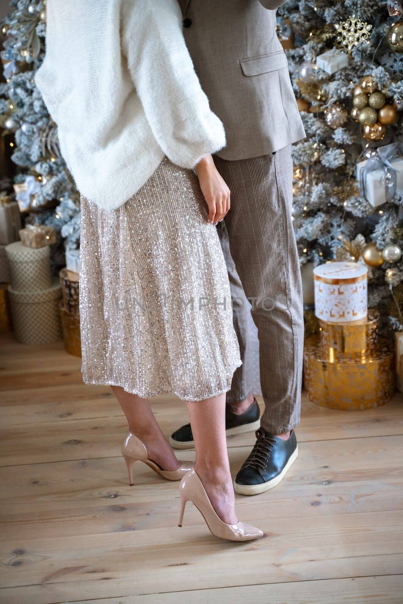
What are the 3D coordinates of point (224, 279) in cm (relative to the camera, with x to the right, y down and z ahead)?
(4, -4, 110)

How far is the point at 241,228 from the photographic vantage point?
1.27 m

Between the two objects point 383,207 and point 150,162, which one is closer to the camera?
point 150,162

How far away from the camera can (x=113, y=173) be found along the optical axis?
1010 mm

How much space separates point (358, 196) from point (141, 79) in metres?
0.99

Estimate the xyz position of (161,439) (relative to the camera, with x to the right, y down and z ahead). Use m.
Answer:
(-0.10, 0.33, 1.37)

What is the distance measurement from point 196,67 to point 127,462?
0.89m

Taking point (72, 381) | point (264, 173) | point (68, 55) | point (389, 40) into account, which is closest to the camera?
point (68, 55)

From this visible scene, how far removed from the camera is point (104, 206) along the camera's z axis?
1048 mm

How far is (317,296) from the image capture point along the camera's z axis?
1.68 metres

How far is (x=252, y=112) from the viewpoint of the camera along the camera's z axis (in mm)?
1157

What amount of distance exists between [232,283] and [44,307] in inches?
42.7

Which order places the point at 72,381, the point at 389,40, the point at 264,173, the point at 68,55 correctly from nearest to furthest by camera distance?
the point at 68,55 → the point at 264,173 → the point at 389,40 → the point at 72,381

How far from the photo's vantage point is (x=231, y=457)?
4.92 feet

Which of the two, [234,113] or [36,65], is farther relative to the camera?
[36,65]

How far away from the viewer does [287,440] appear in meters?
1.43

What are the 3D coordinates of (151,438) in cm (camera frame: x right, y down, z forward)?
(-12, 32, 135)

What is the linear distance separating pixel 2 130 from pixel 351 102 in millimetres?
1539

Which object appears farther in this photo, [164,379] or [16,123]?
[16,123]

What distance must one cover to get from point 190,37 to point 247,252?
1.50 feet

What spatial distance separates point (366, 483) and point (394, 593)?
1.10ft

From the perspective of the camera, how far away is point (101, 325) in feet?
4.07

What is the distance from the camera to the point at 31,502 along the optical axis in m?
1.36
